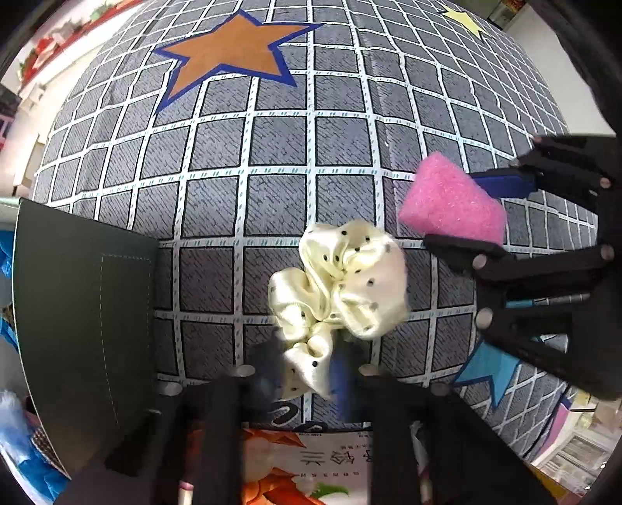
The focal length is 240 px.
Q: What's the camera's distance to point (482, 158)?
A: 13 centimeters.
Q: Not the pixel distance, the real one: how far is point (213, 108) from point (132, 109)?
A: 8 centimeters.
Q: Please tell me the depth of point (172, 345) as seen from the camera.
A: 12 centimeters.
Q: Give the depth of point (213, 108) relative to the camera.
A: 12 centimeters.
Q: Depth estimate for point (193, 378), please.
A: 12 centimeters.
